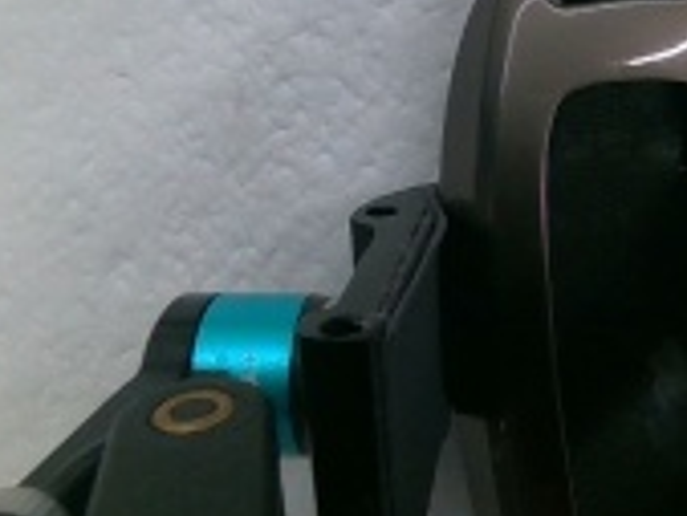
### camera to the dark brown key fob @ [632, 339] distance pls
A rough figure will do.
3 inches

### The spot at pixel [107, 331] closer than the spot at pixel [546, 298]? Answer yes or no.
no

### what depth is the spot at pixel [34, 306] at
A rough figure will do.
5 inches

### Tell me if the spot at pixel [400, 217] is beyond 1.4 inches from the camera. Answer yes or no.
yes

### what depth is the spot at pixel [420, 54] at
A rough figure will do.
4 inches

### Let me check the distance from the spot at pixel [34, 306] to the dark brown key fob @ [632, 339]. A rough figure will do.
3 inches

